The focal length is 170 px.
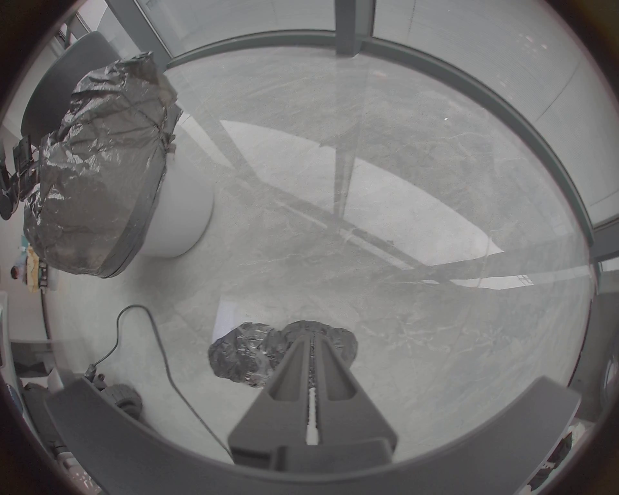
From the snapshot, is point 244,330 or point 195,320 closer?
point 244,330

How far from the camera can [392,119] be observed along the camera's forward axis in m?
0.268

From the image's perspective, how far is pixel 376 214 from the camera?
0.796ft

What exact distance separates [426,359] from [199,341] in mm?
378

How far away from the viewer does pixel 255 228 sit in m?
0.260

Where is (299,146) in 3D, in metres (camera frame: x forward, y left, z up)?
(0.279, 0.018, 0.187)

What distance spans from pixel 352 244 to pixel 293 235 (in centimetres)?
8.8

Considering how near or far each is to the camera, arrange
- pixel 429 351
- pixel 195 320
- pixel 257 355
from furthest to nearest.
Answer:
pixel 195 320
pixel 429 351
pixel 257 355

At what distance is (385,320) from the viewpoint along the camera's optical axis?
21.4 centimetres

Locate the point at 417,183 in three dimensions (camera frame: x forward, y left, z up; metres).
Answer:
(0.242, -0.185, 0.109)

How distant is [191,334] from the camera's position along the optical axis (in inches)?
9.48

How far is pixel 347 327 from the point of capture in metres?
0.220

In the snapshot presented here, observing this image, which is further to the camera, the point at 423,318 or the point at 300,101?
the point at 300,101

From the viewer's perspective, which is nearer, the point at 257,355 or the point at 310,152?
the point at 257,355

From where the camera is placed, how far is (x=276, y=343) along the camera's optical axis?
0.166 meters

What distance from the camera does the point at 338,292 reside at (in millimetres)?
230

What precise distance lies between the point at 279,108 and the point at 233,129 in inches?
4.60

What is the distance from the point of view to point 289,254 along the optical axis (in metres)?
0.247

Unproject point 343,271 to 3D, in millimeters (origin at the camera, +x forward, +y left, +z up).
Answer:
(234, -49, -34)

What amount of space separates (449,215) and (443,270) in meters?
0.096

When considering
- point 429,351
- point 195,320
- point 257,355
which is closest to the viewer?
point 257,355

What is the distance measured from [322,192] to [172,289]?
1.090 feet

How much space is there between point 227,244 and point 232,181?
4.79 inches
